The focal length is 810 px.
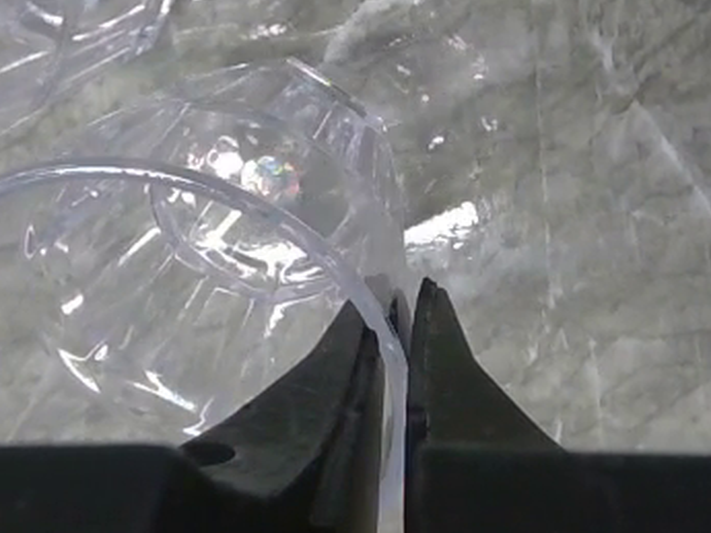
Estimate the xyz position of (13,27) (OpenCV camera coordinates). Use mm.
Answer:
(-95, -67, 230)

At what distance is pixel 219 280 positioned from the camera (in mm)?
246

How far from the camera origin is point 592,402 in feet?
0.74

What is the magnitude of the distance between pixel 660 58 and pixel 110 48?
0.14 m

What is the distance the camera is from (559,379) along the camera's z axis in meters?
0.23

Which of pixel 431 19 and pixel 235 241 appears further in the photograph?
pixel 235 241

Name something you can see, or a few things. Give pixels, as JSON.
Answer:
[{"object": "ribbed glass", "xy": [147, 272]}]

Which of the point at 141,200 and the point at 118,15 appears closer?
the point at 118,15

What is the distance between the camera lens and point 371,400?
0.09 meters

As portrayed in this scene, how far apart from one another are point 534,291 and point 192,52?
11.1 centimetres

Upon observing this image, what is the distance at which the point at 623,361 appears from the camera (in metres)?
0.22

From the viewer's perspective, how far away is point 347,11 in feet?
0.65

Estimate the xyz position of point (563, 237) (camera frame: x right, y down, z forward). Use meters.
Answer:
(0.054, -0.007, 0.206)

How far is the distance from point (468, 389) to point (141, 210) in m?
0.17

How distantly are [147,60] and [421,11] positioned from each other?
78 millimetres

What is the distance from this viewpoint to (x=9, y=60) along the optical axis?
236 mm

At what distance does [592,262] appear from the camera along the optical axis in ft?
0.68

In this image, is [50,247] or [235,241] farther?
[50,247]
